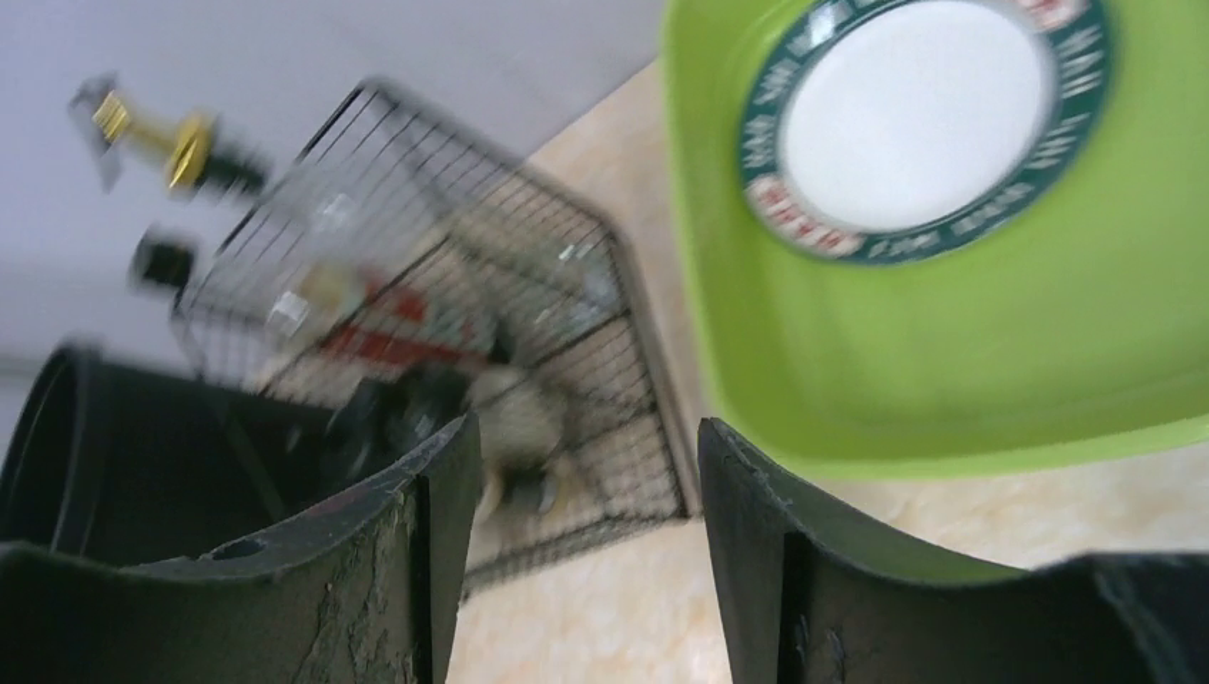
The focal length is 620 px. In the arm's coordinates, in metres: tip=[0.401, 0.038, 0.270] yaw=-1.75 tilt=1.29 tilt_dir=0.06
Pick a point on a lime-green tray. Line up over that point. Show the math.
Lime-green tray: at (1005, 356)
Where the gripper would land: (886, 505)
Error right in the image ≈ 0.071 m
Error up in the image ≈ 0.071 m
Image right, in the arm's axes = (cos(yaw), sin(yaw)) = (cos(-1.75), sin(-1.75)) = (-0.178, -0.984)
Image up, in the arm's axes = (-sin(yaw), cos(yaw)) = (0.984, -0.178)
Move = error right * image right + error up * image up = 0.071 * (-0.178, -0.984) + 0.071 * (0.984, -0.178) = (0.057, -0.083) m
Target = tip + move = (0.401, 0.038) + (0.057, -0.083) = (0.458, -0.045) m
Length of the move = sqrt(0.057^2 + (-0.083)^2) = 0.101 m
Lined up before moving (within 0.02 m)? 0.101 >= 0.02, so no
